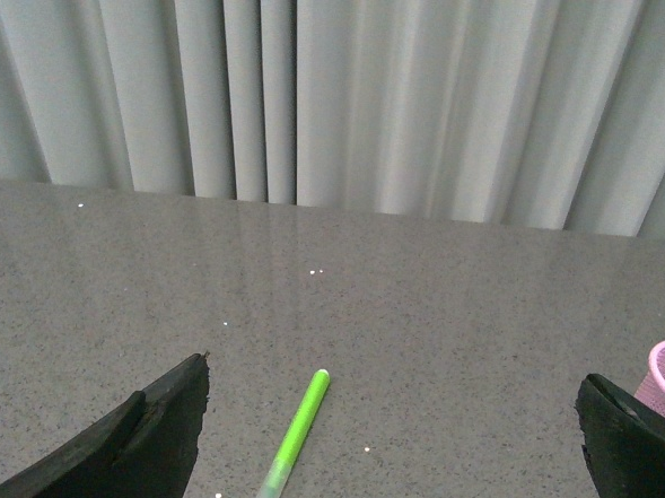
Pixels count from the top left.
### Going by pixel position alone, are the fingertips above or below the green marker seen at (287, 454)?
above

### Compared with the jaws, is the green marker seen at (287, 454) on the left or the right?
left

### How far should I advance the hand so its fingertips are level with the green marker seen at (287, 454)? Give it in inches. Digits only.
5.8

